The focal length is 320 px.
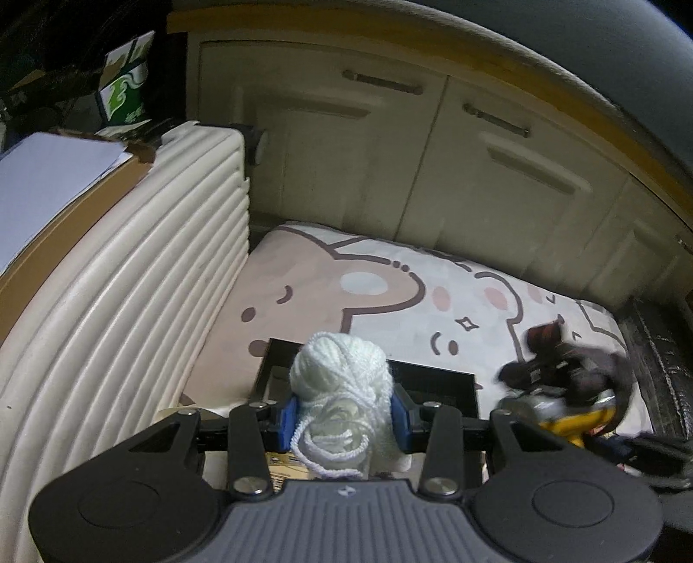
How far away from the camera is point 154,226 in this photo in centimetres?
19.9

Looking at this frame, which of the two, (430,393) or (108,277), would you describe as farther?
(430,393)

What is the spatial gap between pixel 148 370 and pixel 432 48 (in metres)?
0.45

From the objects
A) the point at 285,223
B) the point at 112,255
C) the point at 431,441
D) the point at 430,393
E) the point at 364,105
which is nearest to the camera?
the point at 431,441

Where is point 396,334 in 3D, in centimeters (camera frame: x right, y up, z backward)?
(5.9, -4.0, -37.7)

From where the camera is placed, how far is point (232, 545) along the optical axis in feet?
0.13

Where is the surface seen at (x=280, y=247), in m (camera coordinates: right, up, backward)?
(-0.096, 0.077, -0.450)

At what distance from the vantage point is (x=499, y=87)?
312mm

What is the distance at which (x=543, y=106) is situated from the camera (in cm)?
31.3

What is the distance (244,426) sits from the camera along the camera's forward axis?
82 millimetres

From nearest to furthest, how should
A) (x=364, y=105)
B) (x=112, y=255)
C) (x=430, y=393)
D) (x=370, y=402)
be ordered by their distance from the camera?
1. (x=370, y=402)
2. (x=112, y=255)
3. (x=430, y=393)
4. (x=364, y=105)

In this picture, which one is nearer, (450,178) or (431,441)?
(431,441)

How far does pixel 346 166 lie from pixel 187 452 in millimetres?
435

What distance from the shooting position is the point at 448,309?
420mm

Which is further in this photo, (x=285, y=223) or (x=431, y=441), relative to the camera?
(x=285, y=223)

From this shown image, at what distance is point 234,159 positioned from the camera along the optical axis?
0.30 metres

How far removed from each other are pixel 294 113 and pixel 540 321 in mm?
474

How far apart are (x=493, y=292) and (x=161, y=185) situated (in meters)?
0.45

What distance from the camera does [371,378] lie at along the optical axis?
0.380ft

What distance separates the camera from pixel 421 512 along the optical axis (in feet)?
0.16

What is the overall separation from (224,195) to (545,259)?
0.51 metres

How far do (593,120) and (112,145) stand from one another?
0.54 metres

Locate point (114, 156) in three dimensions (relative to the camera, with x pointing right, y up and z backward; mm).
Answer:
(-154, 96, -155)
